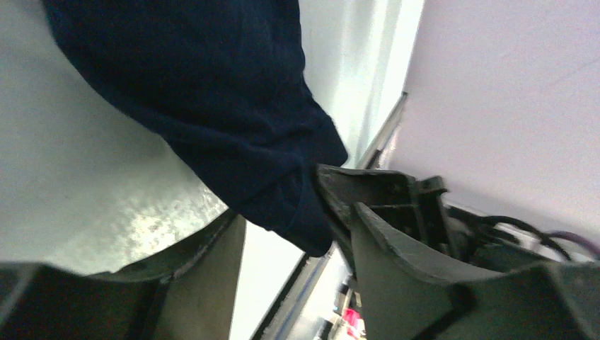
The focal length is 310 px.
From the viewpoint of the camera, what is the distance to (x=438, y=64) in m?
0.664

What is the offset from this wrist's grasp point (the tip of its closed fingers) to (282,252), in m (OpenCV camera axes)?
(-0.019, 0.068, 0.173)

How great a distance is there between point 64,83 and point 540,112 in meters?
0.778

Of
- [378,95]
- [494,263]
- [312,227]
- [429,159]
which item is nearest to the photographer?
[312,227]

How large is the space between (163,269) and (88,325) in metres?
0.026

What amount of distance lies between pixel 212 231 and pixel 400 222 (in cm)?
14.1

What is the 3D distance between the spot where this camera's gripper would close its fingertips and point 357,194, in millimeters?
60

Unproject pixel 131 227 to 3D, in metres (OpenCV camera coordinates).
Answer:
(-0.073, 0.025, 0.130)

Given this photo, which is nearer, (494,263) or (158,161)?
(158,161)

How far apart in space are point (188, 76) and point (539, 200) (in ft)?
2.948

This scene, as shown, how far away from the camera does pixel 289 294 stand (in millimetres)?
398

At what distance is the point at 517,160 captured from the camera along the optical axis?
0.705 metres

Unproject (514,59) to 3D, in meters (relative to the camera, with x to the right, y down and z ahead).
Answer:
(0.412, -0.216, 0.587)

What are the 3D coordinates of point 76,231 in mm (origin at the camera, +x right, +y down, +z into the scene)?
(-81, 22, 108)

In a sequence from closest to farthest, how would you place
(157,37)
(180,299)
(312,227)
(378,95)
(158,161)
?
(180,299)
(157,37)
(158,161)
(312,227)
(378,95)

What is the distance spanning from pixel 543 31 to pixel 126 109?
697mm

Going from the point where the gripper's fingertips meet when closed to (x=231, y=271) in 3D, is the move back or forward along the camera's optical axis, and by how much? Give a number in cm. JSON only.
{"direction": "back", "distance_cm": 3.6}

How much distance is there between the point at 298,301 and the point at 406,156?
55.8cm

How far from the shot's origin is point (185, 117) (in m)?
0.110

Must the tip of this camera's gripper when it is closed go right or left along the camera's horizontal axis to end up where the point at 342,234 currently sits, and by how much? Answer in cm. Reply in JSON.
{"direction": "right", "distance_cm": 2.6}

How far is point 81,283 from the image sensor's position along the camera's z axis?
1.65 inches

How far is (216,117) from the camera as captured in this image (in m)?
0.117

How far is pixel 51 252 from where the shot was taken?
102 mm

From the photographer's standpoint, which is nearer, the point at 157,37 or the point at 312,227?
the point at 157,37

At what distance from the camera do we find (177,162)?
141mm

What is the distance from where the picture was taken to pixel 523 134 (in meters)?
0.663
